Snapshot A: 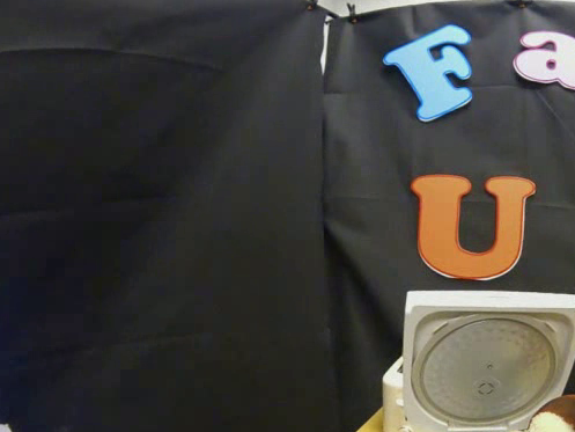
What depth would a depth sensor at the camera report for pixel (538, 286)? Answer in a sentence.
The image puts pixel (538, 286) at a depth of 27.4 in.
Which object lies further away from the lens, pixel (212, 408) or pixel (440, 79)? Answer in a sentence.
Of pixel (212, 408) and pixel (440, 79), the camera is farther from pixel (440, 79).
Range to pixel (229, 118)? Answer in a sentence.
Measured from the camera, pixel (229, 118) is 33.8 in away.
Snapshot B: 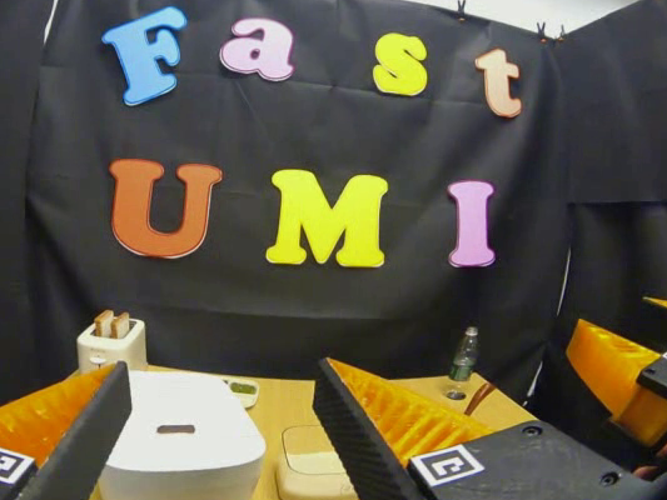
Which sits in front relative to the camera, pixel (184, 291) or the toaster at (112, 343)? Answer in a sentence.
The nearer to the camera, of pixel (184, 291) and the toaster at (112, 343), is the toaster at (112, 343).
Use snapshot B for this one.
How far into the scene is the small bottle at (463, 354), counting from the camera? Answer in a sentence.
From where the picture was taken, the small bottle at (463, 354) is about 35.8 in away.
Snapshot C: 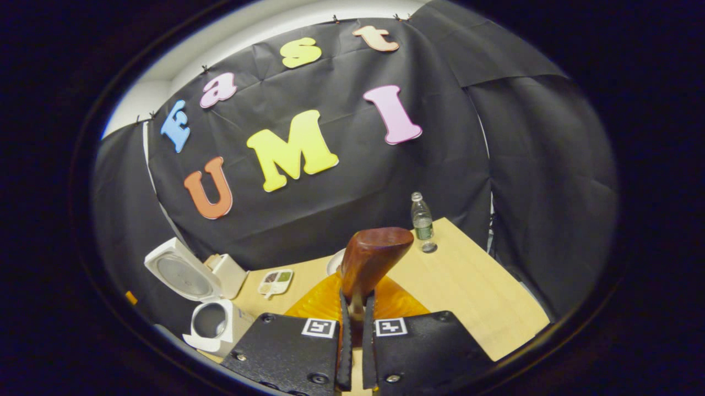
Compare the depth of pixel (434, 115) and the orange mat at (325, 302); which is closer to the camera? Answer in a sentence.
Looking at pixel (434, 115) and the orange mat at (325, 302), the camera sits closer to the orange mat at (325, 302).
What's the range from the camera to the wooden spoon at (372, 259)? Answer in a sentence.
Looking through the camera, the wooden spoon at (372, 259) is about 3.1 in away.
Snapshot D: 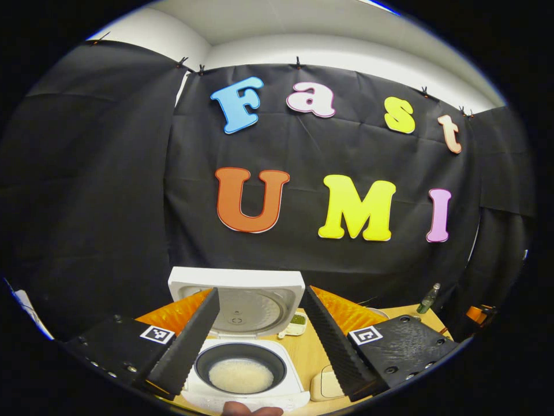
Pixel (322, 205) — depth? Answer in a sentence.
From where the picture was taken, pixel (322, 205) is about 28.2 in away.
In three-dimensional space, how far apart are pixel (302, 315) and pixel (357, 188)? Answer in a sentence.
A string stretched from pixel (302, 315) to pixel (357, 188) would measure 24.0 in.
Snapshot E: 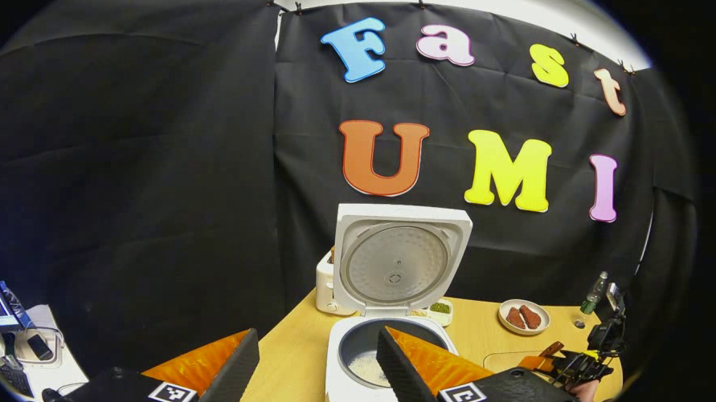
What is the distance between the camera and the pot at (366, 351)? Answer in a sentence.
The camera is separated from the pot at (366, 351) by 16.9 in.
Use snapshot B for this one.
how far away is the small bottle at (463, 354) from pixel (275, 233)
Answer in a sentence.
The distance from pixel (275, 233) to the small bottle at (463, 354) is 23.8 in.
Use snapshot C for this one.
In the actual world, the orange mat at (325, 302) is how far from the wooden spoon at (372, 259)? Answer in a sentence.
In the real scene, the orange mat at (325, 302) and the wooden spoon at (372, 259) are separated by 1.9 in, point to point.
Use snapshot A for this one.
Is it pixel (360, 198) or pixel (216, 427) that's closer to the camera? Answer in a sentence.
Between pixel (360, 198) and pixel (216, 427), the one more in the foreground is pixel (216, 427).
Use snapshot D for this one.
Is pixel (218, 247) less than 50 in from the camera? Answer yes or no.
Yes
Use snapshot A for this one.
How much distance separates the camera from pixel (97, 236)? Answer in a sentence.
The range from the camera to pixel (97, 236) is 26.3 in.
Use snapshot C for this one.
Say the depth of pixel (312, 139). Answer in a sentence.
Seen from the camera, pixel (312, 139) lies at a depth of 27.7 in.
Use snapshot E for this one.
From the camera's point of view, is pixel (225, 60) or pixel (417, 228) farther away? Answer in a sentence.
From the camera's viewpoint, the farther of pixel (417, 228) and pixel (225, 60) is pixel (225, 60).
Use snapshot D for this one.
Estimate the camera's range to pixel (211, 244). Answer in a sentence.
Pixel (211, 244) lies at roughly 29.8 in from the camera.
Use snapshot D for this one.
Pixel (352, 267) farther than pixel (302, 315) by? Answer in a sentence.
Relative to pixel (302, 315), pixel (352, 267) is further back by 4.7 in.
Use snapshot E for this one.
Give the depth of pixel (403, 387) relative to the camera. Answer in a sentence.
The z-distance from the camera to pixel (403, 387) is 3.4 in.
